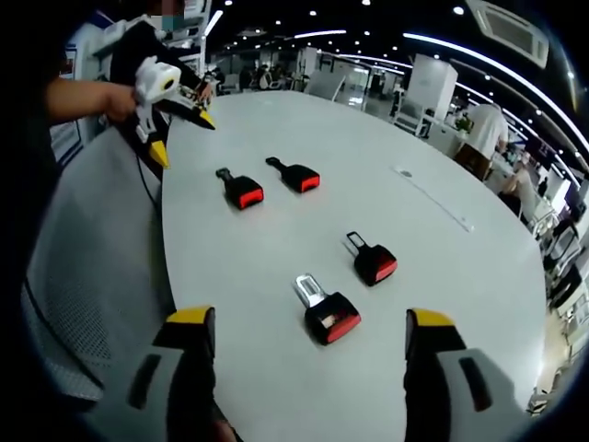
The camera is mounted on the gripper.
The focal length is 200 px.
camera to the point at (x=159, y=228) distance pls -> around 29.6 centimetres
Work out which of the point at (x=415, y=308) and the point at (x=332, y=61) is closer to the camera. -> the point at (x=415, y=308)
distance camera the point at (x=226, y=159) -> around 44.0 centimetres
